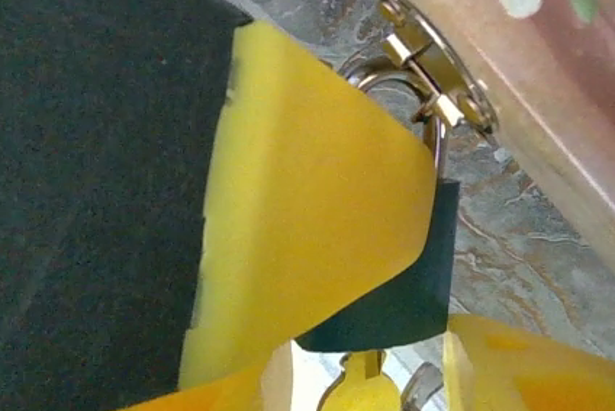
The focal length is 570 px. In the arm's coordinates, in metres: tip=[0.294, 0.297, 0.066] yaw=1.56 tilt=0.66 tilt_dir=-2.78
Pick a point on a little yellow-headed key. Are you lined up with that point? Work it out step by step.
Little yellow-headed key: pixel (357, 404)
Where the gripper would land if lowered straight down: (368, 346)
Offset right in the image ≈ -0.004 m
Offset up in the image ≈ -0.012 m
Image right, in the arm's axes = (cos(yaw), sin(yaw)) = (cos(1.56), sin(1.56)) = (0.011, 1.000)
Image up, in the arm's axes = (-sin(yaw), cos(yaw)) = (-1.000, 0.011)
Move = offset right × image right + offset up × image up = -0.004 × (0.011, 1.000) + (-0.012) × (-1.000, 0.011) = (0.012, -0.004) m
New position = tip + move = (0.294, 0.297) + (0.012, -0.004) = (0.306, 0.293) m
Length of the move = √(0.012² + (-0.004)²) = 0.013 m
Lined up (within 0.02 m)? 0.013 < 0.02, so yes
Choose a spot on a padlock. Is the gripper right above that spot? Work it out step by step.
Padlock: pixel (386, 312)
Where the gripper would land if lowered straight down: (368, 346)
Offset right in the image ≈ 0.005 m
Offset up in the image ≈ 0.006 m
Image right, in the arm's axes = (cos(yaw), sin(yaw)) = (cos(1.56), sin(1.56)) = (0.011, 1.000)
Image up, in the arm's axes = (-sin(yaw), cos(yaw)) = (-1.000, 0.011)
Move = offset right × image right + offset up × image up = 0.005 × (0.011, 1.000) + 0.006 × (-1.000, 0.011) = (-0.006, 0.005) m
New position = tip + move = (0.294, 0.297) + (-0.006, 0.005) = (0.288, 0.302) m
Length of the move = √((-0.006)² + 0.005²) = 0.008 m
Lined up (within 0.02 m)? 0.008 < 0.02, so yes
